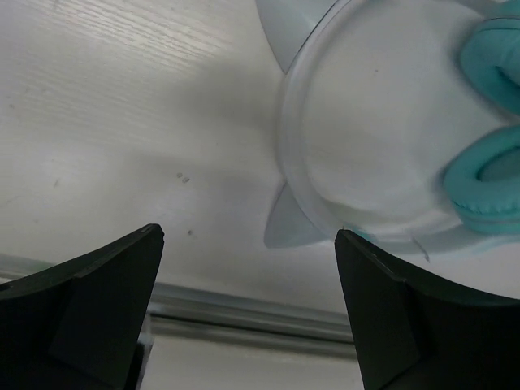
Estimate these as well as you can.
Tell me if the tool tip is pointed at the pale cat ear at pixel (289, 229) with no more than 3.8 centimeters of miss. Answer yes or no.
no

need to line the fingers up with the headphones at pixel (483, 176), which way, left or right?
right

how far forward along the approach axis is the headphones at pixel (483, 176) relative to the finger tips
about 6.1 centimeters

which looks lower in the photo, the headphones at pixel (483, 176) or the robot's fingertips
the robot's fingertips

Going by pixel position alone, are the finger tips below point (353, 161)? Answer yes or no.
yes

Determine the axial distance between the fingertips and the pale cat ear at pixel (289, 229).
about 4.9 centimeters

